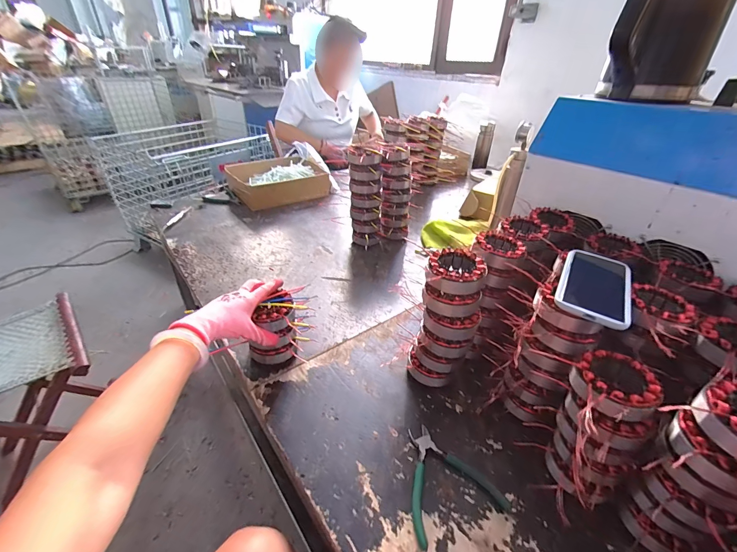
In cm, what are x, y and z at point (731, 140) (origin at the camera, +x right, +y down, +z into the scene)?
(56.4, -21.1, 51.4)

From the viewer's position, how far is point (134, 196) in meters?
1.813

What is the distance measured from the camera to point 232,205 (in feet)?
3.744

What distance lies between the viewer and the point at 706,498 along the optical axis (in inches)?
13.44

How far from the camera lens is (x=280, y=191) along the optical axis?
1188mm

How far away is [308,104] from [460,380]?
1.365m

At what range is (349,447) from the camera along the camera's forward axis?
48.2 cm

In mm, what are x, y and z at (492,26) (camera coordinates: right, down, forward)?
(682, -1373, 1817)

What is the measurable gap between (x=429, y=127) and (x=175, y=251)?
3.152 ft

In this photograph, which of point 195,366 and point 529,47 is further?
point 529,47

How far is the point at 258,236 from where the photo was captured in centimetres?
98.5

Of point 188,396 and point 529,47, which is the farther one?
point 529,47

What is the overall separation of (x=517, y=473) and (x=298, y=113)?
151.1cm

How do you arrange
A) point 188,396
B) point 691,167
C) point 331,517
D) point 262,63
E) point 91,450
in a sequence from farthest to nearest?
point 262,63, point 188,396, point 691,167, point 331,517, point 91,450

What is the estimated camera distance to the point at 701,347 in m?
0.413

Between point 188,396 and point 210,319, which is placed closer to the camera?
point 210,319

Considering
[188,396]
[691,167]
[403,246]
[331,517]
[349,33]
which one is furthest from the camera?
[349,33]

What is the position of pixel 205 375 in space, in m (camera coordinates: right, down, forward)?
(-0.611, 0.375, 1.243)

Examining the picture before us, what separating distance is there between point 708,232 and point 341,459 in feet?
2.214

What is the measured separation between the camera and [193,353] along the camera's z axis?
1.349 ft

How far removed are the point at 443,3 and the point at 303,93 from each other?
0.861 meters

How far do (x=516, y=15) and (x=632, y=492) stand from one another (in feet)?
6.965

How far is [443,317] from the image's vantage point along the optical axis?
49.6cm
